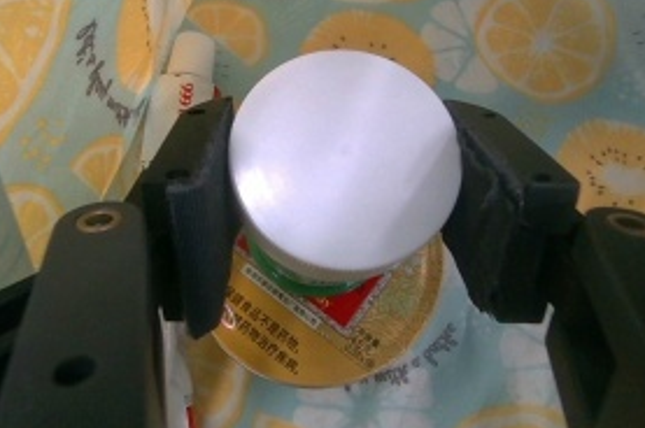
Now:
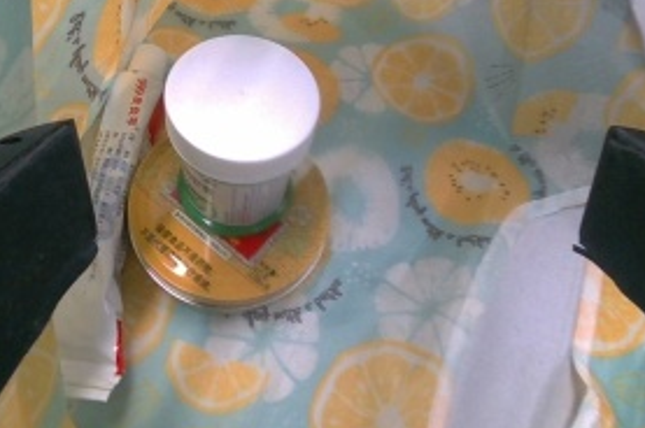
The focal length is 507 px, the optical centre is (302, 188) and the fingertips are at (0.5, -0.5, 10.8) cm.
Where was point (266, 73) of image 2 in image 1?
[368, 108]
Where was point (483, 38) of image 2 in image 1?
out of view
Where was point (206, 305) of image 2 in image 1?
[293, 385]
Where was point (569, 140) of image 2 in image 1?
out of view
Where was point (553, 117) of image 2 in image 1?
out of view
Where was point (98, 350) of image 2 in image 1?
out of view
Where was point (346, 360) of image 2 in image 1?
out of view
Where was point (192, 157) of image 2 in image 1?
[284, 259]
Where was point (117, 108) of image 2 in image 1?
[161, 122]
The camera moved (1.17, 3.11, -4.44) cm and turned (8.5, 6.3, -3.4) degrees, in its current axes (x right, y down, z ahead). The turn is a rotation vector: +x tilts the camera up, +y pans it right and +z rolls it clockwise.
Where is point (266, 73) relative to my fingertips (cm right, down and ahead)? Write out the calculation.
Match in image 1: (368, 108)
Lens distortion: small
With the camera's turn undone = (368, 108) rotated by (-8.5, -6.3, 3.4) degrees = (314, 187)
Parallax in y = 187 - 73 = 114 px
Pixels from centre = 187 - 188 = -1 px
Depth = (focal length · move down - pixels from centre · move ahead) / parallax = (507 · 3.11 - (-1) · (-4.44)) / 114 = (1576.77 - 4.44) / 114 = 1572.33 / 114 = 13.8 cm
Right of the camera = (x - centre x) · depth / focal length = (266 - 302) · 13.8 / 507 = -1.0 cm
Down from the camera = (y - centre y) · depth / focal length = (73 - 188) · 13.8 / 507 = -3.1 cm
From the fingertips = (right, down, depth) - fingertips = (-1.0, -3.1, 13.8) - (0.5, -0.5, 10.8) = (-1.5, -2.6, 3.0) cm
Would the fingertips close on that exact spot? no
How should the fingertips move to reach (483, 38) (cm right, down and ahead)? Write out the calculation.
Match in image 1: out of view, so can't triangulate
Depth by eye ≈ 23.4 cm
Right of the camera = (x - centre x) · depth / focal length = (483 - 302) · 23.4 / 507 = 8.4 cm
Down from the camera = (y - centre y) · depth / focal length = (38 - 188) · 23.4 / 507 = -6.9 cm
From the fingertips = (right, down, depth) - fingertips = (8.4, -6.9, 23.4) - (0.5, -0.5, 10.8) = (7.9, -6.4, 12.6) cm
Would the fingertips close on that exact spot? no
